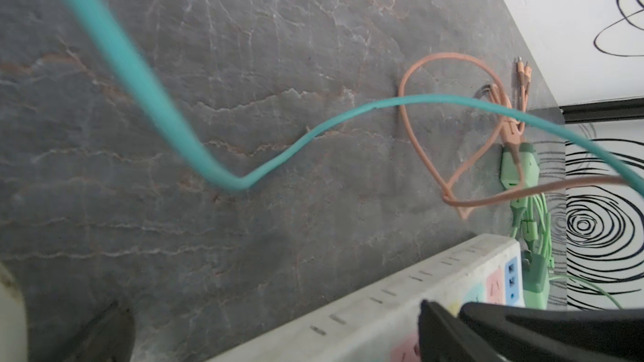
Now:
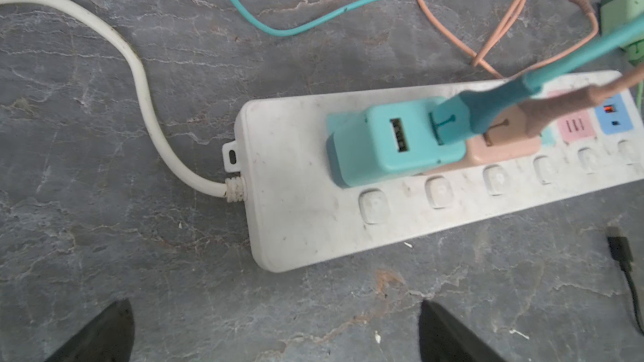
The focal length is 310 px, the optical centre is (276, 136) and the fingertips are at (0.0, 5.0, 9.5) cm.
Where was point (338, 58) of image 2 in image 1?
[332, 219]
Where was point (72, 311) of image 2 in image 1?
out of view
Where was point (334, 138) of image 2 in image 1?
out of view
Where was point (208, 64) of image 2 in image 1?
[166, 251]
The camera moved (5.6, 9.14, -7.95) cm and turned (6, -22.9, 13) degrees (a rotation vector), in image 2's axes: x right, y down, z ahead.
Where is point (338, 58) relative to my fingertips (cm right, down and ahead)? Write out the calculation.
In image 1: (332, 219)
Lens distortion: small
Without the rotation = (332, 219) rotated by (-6, 22.9, -13) degrees = (510, 240)
Shift in y = 240 - 58 = 182 px
Pixels from centre = 240 - 136 = 104 px
Depth = (focal length · move down - pixels from centre · move ahead) / shift = (310 · 9.14 - 104 · (-7.95)) / 182 = (2833.4 - (-826.8)) / 182 = 3660.2 / 182 = 20.1 cm
Right of the camera ≈ 4.1 cm
Down from the camera ≈ -4.8 cm
Offset = (right, down, depth) - fingertips = (4.1, -4.8, 20.1) - (0.0, 5.0, 9.5) = (4.1, -9.8, 10.6) cm
Between the fingers? no
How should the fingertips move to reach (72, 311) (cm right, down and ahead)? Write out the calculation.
In image 1: out of view, so can't triangulate
Depth by eye ≈ 14.1 cm
Right of the camera ≈ -9.3 cm
Down from the camera ≈ 7.5 cm
Offset = (right, down, depth) - fingertips = (-9.3, 7.5, 14.1) - (0.0, 5.0, 9.5) = (-9.3, 2.5, 4.6) cm
Between the fingers? no
